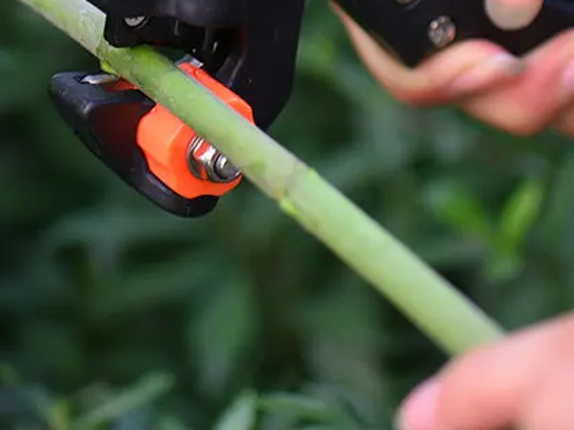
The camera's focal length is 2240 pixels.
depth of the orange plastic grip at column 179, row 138 Roughly 468 mm.
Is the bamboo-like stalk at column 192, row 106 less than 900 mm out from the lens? Yes
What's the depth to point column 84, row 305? It's about 704 mm away.
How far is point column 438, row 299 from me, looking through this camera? It's about 427 mm away.
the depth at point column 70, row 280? About 720 mm from the camera.
